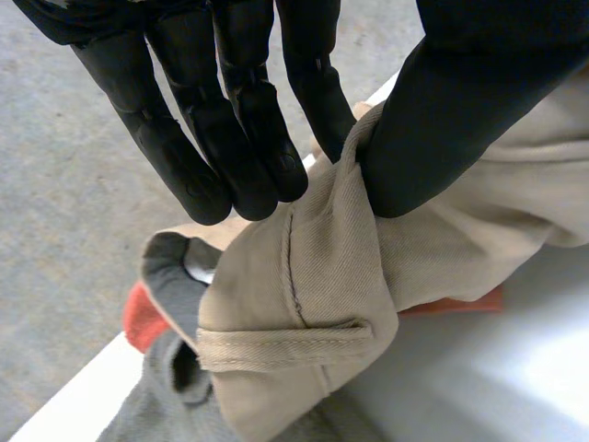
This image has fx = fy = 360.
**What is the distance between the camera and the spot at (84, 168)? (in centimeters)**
55.9 centimeters

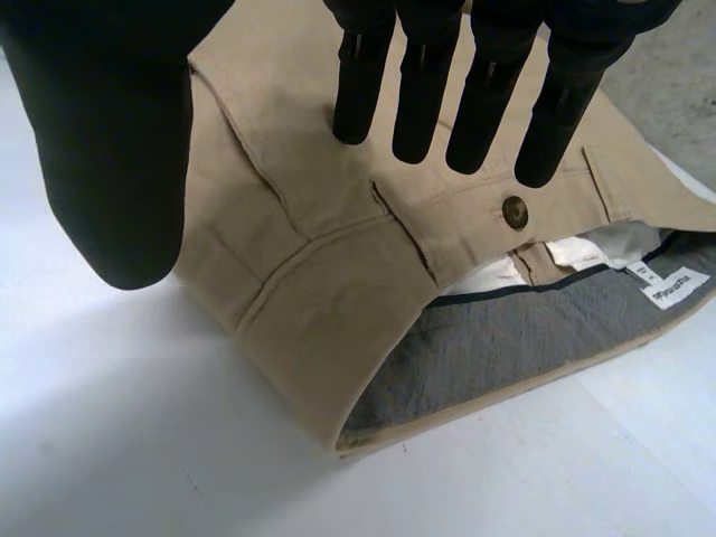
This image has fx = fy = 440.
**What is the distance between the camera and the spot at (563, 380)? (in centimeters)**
24.7 centimeters

